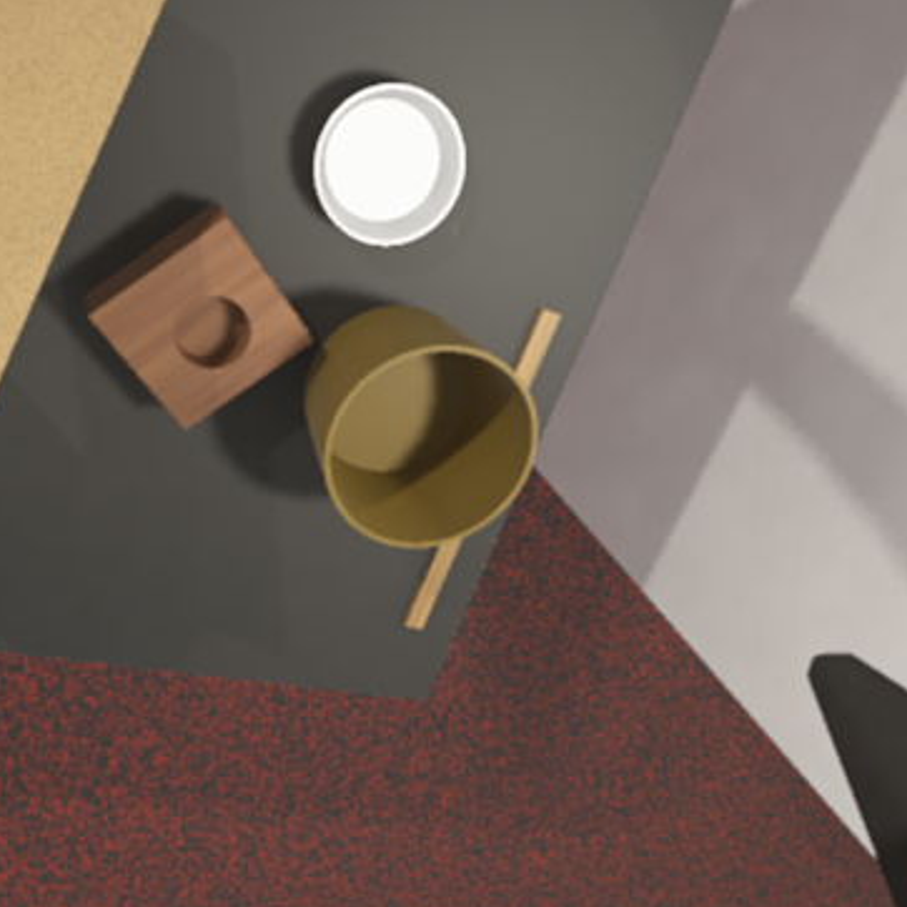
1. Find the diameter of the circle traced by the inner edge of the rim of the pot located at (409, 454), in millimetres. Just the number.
98
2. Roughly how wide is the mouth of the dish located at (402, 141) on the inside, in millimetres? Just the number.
67
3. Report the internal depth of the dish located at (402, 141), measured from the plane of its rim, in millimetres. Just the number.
14
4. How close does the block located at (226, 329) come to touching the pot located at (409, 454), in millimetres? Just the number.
15
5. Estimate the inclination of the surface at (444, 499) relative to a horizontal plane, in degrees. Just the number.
86
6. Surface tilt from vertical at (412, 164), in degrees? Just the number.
90
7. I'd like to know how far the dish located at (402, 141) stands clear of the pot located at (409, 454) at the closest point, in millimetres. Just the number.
35
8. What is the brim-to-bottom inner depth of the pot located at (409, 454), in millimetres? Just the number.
68
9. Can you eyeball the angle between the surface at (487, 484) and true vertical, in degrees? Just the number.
4
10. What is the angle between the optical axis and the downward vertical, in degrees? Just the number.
33
